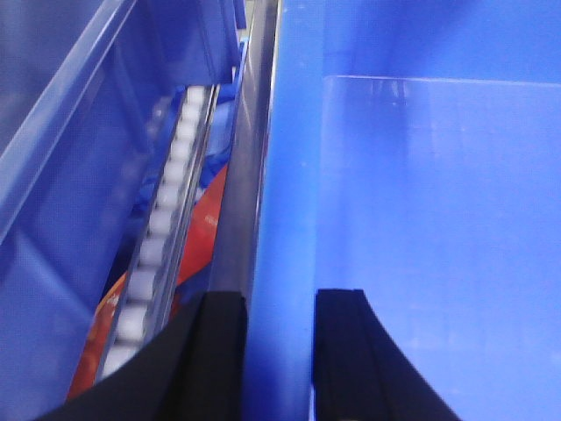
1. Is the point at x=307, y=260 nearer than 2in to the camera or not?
no
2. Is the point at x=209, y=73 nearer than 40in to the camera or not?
yes
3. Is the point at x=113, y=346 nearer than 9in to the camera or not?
no
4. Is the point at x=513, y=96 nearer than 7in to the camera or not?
no
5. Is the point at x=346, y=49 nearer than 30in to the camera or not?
yes
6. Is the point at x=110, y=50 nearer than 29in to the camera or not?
yes
